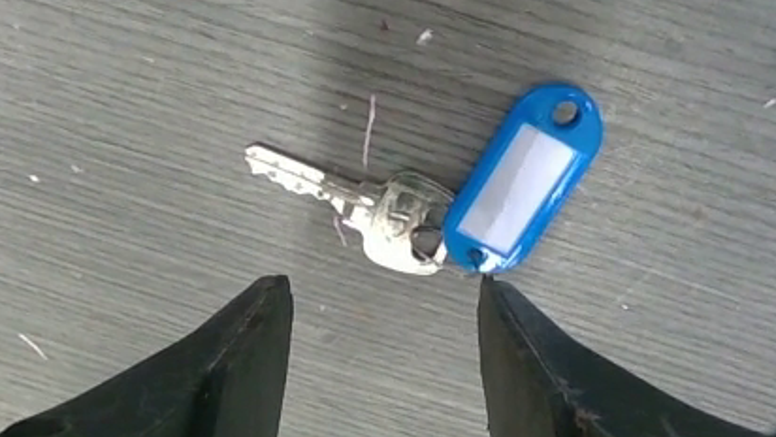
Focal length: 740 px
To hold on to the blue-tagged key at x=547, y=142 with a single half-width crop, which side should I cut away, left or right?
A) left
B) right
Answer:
A)
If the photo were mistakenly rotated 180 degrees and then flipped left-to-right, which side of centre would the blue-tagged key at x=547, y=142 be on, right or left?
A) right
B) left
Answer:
A)
